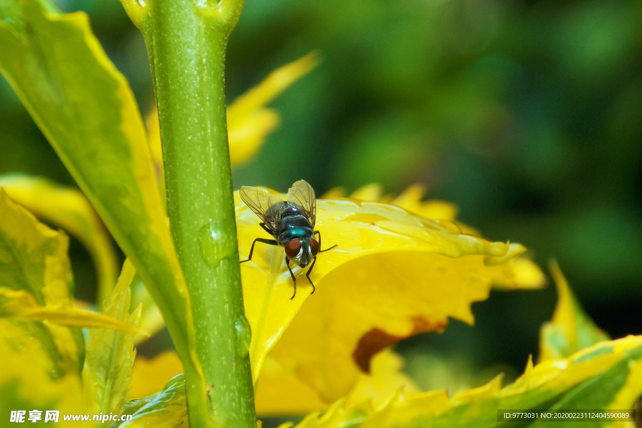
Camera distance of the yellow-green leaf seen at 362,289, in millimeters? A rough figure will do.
about 71mm

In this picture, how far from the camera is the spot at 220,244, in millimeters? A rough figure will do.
about 57mm

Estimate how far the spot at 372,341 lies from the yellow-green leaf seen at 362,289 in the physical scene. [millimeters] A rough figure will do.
about 5mm

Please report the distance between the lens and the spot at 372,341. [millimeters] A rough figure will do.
about 73mm

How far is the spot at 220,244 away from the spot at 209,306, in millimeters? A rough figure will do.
about 4mm

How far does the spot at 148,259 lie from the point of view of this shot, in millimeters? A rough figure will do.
about 53mm

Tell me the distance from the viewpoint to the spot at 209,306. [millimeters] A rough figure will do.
about 57mm

